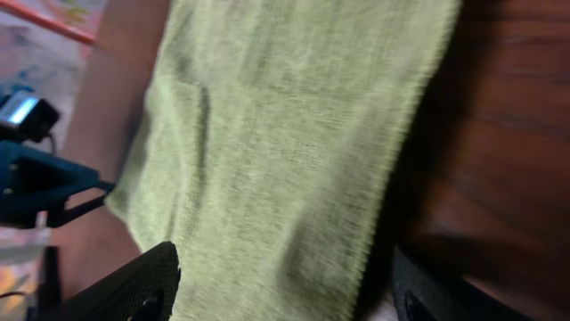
I need the offset from my fingertips to the cloth located at (289, 78) along my own left/right, up/down and forward/back axes. Report lengths in mm.
Answer:
right: 4, up: 46 and forward: 86
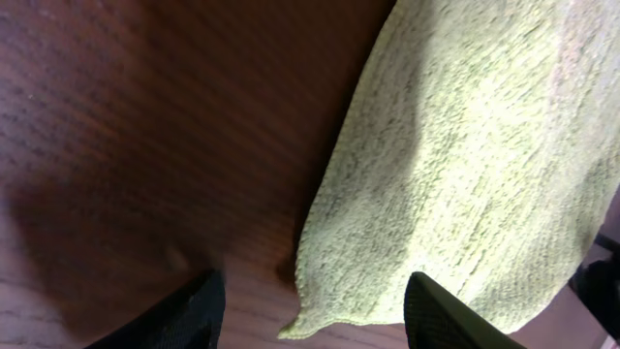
I need the offset from my fingertips to the cloth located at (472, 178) along my own left/right, up/down and forward/back axes. Report lengths in mm.
Answer:
right: 81, up: 1 and forward: 70
